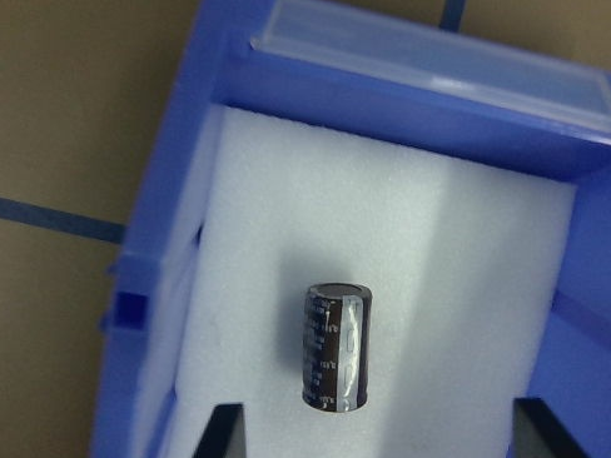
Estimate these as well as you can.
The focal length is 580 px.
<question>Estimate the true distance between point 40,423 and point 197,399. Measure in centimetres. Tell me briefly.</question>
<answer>Somewhere around 9.3cm.</answer>
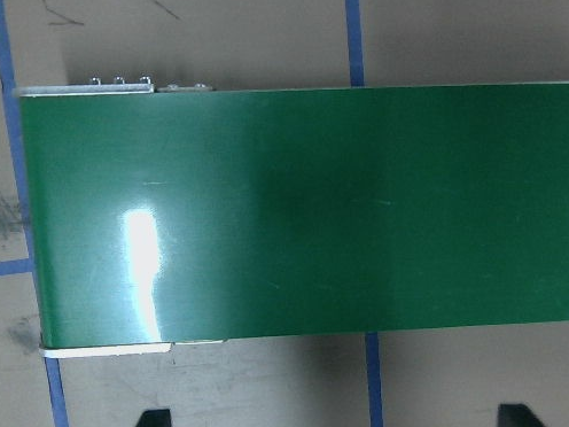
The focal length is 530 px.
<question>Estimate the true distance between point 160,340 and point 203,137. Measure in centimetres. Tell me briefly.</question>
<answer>Somewhere around 12.8cm.</answer>
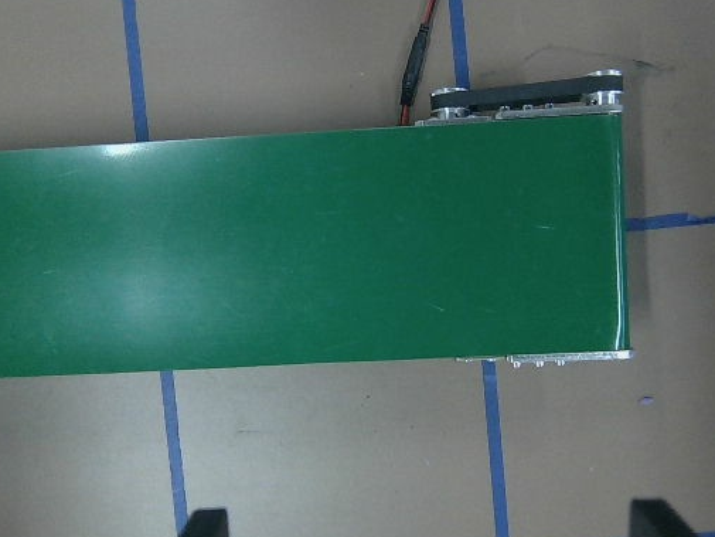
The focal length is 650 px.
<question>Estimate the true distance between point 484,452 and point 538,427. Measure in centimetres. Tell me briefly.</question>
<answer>Somewhere around 4.5cm.</answer>
